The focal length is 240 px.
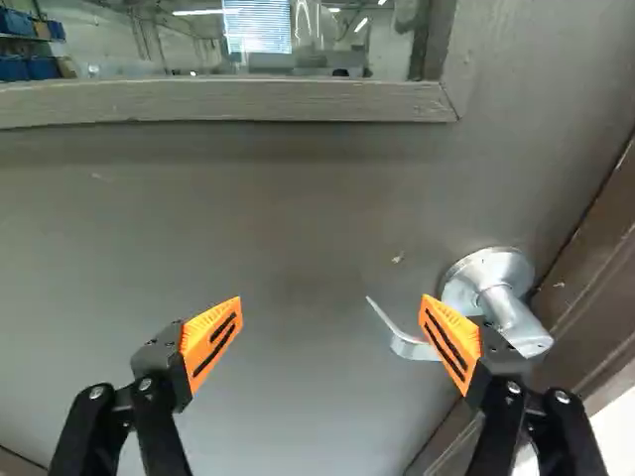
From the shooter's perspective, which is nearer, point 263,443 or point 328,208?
point 328,208

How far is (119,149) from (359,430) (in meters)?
0.534

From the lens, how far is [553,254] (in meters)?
0.219

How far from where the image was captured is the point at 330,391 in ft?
1.145

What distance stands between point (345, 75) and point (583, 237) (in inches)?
9.39

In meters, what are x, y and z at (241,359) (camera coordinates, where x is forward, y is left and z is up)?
(0.296, 0.107, -0.140)

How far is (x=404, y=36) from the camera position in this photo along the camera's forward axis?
141mm

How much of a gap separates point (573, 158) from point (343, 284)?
8.12 inches

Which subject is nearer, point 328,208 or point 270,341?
point 328,208

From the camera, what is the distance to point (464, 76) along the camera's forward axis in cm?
13.6

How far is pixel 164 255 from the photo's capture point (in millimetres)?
206

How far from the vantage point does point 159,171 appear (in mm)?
167

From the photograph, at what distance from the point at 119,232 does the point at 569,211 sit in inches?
14.86

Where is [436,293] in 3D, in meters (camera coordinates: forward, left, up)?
(0.243, -0.113, -0.046)

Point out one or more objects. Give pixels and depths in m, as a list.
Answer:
- handle (488, 273): 0.215 m

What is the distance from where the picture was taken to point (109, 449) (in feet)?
0.303

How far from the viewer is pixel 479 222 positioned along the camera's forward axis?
19.9 cm
